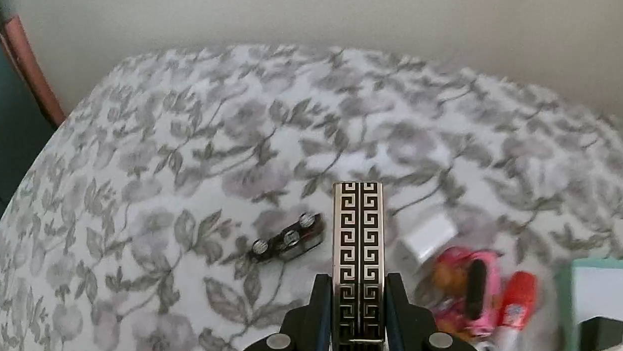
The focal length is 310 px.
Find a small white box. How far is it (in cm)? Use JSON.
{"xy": [428, 238], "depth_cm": 23.0}
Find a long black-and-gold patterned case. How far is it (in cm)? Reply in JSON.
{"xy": [357, 261], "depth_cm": 10.7}
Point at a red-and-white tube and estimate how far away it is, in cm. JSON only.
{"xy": [515, 306], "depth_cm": 21.6}
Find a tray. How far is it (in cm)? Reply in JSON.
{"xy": [568, 286], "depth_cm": 21.4}
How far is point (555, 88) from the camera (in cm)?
42.3
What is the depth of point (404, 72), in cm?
41.5
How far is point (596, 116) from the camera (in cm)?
36.9
